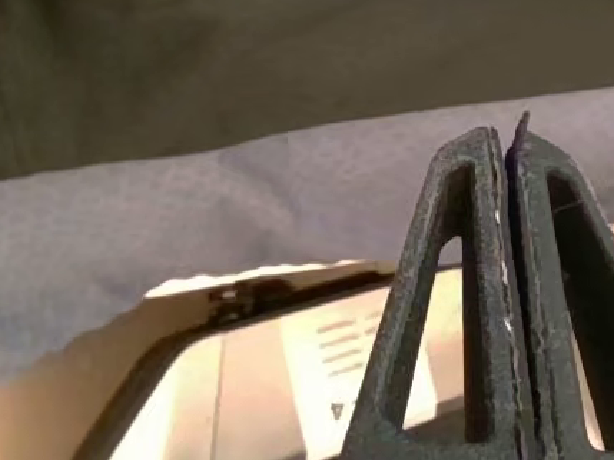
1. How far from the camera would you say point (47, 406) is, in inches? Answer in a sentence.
The estimated depth of point (47, 406) from the camera is 30.8 in.
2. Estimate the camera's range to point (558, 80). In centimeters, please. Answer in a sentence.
In camera coordinates, point (558, 80) has a depth of 30.9 cm.
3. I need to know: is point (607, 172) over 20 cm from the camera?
yes
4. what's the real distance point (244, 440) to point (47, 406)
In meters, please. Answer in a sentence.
The distance separating point (244, 440) and point (47, 406) is roughly 0.240 m.
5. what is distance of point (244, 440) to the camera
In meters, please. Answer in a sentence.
The depth of point (244, 440) is 0.610 m.
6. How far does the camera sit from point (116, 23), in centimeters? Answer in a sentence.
Looking through the camera, point (116, 23) is about 22.6 cm away.
